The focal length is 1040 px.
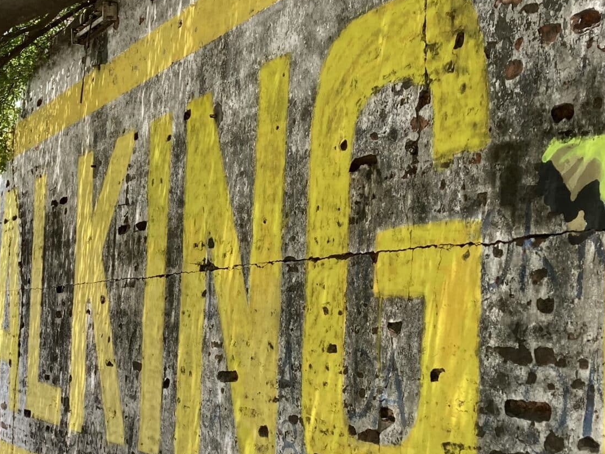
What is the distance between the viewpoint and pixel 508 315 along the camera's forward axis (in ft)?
12.1

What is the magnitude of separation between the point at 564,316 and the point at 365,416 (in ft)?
3.95

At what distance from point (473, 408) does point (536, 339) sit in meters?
0.40

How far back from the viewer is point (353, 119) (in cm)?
471

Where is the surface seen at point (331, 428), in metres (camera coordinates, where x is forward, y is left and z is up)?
(4.61, -0.13, -0.90)

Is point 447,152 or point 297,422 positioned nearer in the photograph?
point 447,152

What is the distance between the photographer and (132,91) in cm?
731

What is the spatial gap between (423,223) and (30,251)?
19.2ft

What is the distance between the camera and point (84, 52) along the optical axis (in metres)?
8.45

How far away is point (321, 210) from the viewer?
15.9 feet

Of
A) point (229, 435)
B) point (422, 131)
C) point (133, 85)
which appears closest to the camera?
point (422, 131)

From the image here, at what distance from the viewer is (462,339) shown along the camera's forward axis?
388 cm

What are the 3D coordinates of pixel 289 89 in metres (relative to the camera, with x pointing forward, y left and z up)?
(5.27, 0.07, 0.68)

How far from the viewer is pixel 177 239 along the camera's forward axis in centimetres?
633

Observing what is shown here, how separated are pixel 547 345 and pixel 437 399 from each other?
2.02ft

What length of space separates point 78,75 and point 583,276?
5.93 metres

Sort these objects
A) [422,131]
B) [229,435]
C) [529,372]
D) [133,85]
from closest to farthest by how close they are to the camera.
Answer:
[529,372]
[422,131]
[229,435]
[133,85]

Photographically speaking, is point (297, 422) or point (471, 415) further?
point (297, 422)

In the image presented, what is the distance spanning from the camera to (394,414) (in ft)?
13.9

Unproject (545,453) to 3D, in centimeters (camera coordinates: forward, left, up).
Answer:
(345, -79, -74)

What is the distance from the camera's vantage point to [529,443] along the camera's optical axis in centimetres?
352

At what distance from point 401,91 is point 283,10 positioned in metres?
1.25

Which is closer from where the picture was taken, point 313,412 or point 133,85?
point 313,412
